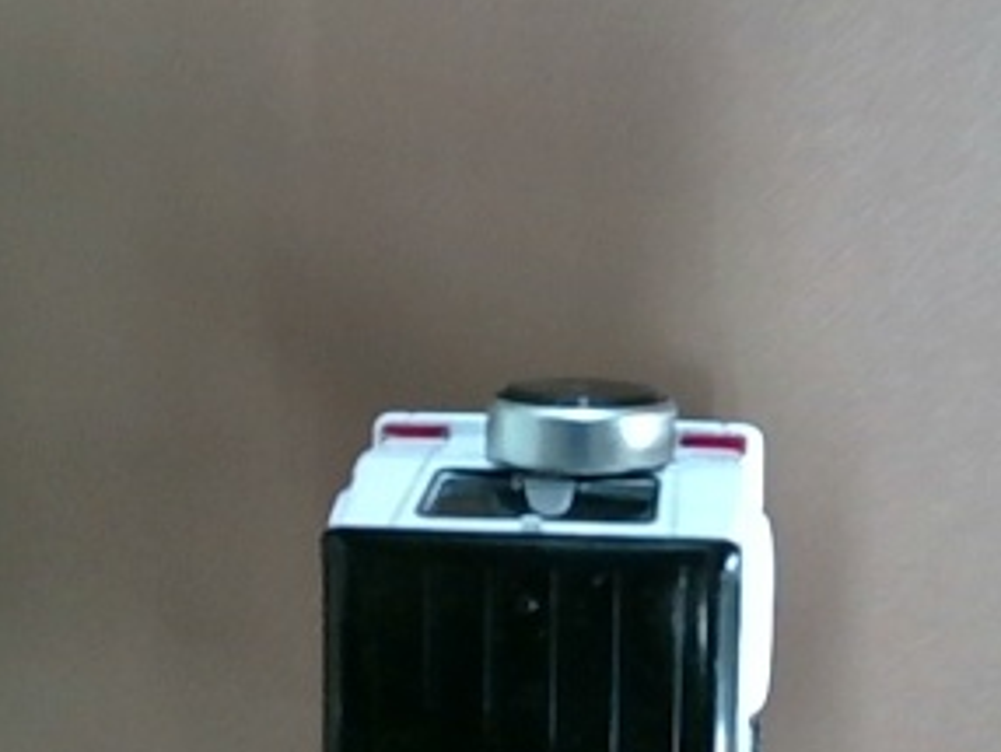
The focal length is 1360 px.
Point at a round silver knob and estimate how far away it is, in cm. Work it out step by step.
Pixel: (582, 431)
Edges: (488, 428), (673, 428)
Span in the image = 673 - 488 = 185 px
True span ~ 1.9 cm
Depth = focal length * true span / span in the image = 1360 * 1.9 / 185 = 14.0 cm
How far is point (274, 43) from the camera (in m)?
0.187
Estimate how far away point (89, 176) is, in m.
0.190
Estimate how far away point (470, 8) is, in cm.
18.5
